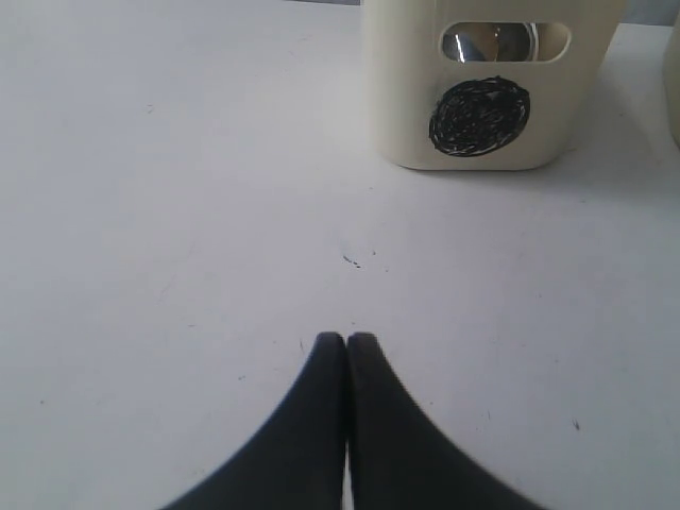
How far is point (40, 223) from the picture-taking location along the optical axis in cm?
31.9

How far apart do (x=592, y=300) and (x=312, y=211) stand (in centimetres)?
17.0

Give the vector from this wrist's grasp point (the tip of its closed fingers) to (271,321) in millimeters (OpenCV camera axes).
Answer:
(-36, 14, 147)

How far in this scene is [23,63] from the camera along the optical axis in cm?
49.4

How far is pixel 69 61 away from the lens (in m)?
0.50

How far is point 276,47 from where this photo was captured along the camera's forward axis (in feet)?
1.78

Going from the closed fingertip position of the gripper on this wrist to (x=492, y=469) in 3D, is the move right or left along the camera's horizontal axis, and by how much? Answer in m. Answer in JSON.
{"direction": "right", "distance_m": 0.060}

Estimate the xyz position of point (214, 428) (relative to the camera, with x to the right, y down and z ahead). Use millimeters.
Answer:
(-52, 83, 221)

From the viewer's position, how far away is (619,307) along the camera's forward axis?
0.28 metres

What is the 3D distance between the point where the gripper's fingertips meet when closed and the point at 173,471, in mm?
126

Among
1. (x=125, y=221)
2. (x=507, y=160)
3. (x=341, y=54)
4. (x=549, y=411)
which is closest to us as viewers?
(x=549, y=411)

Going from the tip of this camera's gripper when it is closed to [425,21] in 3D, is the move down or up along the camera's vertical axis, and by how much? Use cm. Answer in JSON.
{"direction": "up", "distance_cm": 14.4}

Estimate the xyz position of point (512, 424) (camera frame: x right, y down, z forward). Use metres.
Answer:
(0.075, 0.083, 0.228)

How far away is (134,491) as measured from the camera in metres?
0.20

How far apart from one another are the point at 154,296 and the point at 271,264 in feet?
0.21

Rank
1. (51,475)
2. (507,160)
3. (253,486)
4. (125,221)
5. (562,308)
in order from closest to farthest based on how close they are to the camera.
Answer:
(253,486)
(51,475)
(562,308)
(125,221)
(507,160)

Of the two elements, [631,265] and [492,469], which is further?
[631,265]

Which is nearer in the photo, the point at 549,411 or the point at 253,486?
the point at 253,486

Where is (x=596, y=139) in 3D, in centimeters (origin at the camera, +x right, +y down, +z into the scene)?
(20.8, -7.4, 42.4)

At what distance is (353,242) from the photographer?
31.6cm

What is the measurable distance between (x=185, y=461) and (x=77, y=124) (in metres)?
0.30

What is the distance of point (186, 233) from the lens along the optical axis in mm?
317

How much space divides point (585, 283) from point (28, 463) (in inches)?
11.16

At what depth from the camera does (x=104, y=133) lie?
0.40 m

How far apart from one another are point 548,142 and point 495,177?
0.04 m

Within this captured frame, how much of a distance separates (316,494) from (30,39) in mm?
609

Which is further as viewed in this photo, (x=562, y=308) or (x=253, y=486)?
(x=562, y=308)
